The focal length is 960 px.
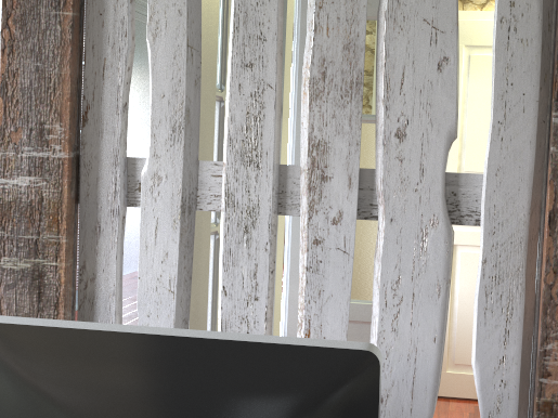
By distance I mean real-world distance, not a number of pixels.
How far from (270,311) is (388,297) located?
28cm

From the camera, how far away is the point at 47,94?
2282mm

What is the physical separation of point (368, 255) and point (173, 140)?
2.40 metres

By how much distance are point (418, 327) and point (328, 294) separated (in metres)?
0.22

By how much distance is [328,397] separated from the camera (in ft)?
3.46

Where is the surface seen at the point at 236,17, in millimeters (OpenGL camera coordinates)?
(-97, 442, -2227)

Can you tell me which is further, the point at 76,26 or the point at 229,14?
the point at 229,14

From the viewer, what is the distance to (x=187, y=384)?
1.08m

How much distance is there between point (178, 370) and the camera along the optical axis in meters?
1.08

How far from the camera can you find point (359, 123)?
7.16 feet

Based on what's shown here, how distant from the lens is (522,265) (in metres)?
2.13

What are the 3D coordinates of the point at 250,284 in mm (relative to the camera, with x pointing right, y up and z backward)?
(-65, -176, -2254)

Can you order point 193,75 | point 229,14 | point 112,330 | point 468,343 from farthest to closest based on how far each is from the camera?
point 468,343 → point 229,14 → point 193,75 → point 112,330

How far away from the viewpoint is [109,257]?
2.32 meters

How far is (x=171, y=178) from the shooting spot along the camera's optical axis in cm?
228

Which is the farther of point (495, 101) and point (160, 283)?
point (160, 283)

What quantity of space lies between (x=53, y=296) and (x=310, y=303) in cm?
61

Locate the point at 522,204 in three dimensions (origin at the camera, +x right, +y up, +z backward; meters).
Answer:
(0.55, 0.01, -2.12)

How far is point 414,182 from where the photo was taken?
217 cm

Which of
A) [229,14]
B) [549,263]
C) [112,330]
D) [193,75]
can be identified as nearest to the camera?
[112,330]

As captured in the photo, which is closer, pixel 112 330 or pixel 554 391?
pixel 112 330

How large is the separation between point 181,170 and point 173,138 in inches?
3.1

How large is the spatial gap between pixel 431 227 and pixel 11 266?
1.00m
